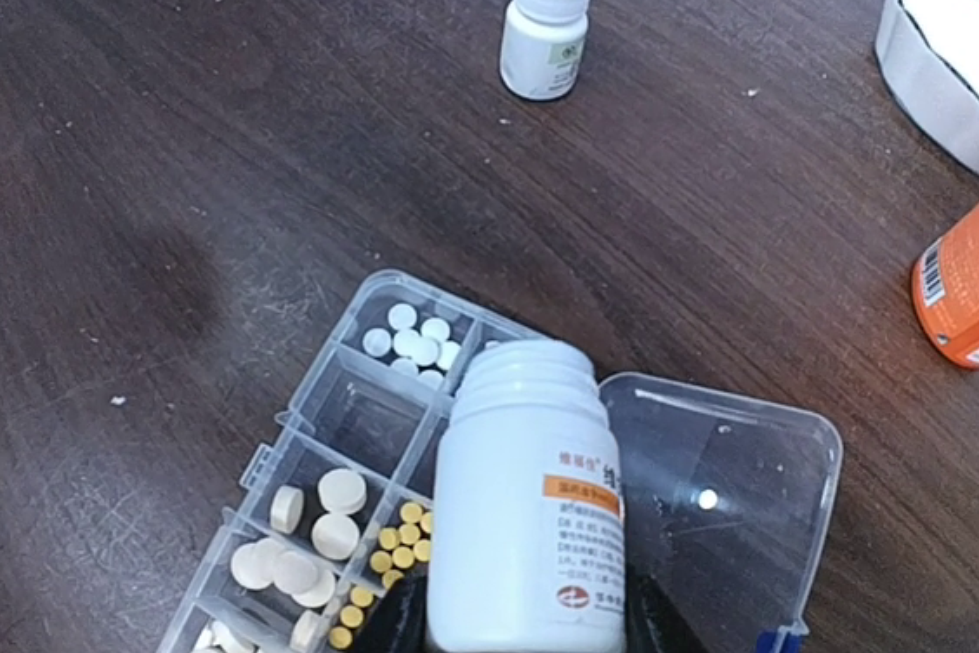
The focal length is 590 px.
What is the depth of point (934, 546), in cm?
14.9
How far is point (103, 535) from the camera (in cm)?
12.9
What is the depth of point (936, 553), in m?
0.148
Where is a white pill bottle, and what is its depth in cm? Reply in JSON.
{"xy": [528, 579], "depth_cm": 7.4}
